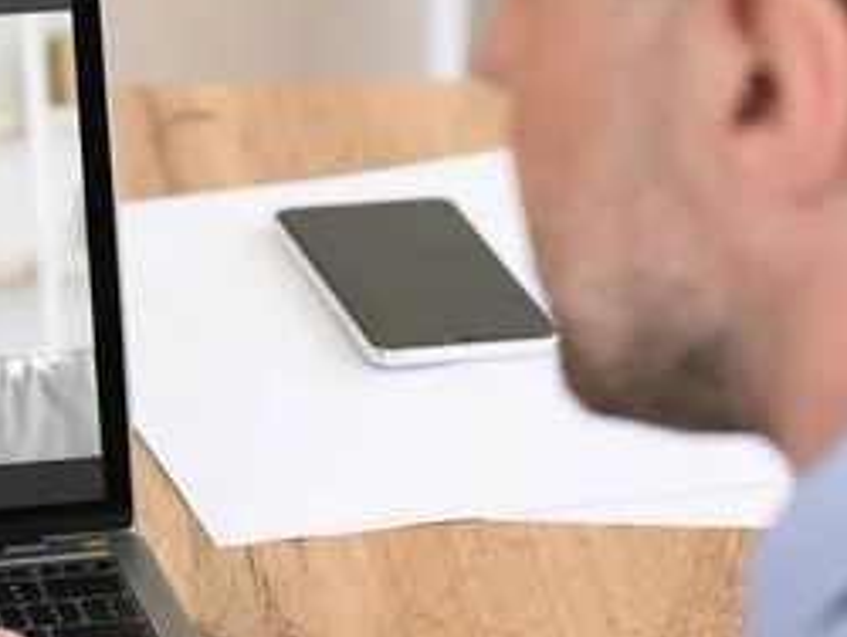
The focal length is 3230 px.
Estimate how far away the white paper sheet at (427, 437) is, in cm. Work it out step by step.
Edges: (167, 475), (771, 449)
True size parallel to the image plane ≈ 30.4 cm
Size in pixels = √((771 − 167)² + (475 − 449)²) = 605 px
Distance = focal length × true size ÷ size in pixels = 3230 × 30.4 ÷ 605 = 162.3 cm
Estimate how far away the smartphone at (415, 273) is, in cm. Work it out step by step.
Edges: (276, 214), (555, 340)
True size parallel to the image plane ≈ 16.7 cm
Size in pixels = √((555 − 276)² + (340 − 214)²) = 306 px
Distance = focal length × true size ÷ size in pixels = 3230 × 16.7 ÷ 306 = 176.3 cm
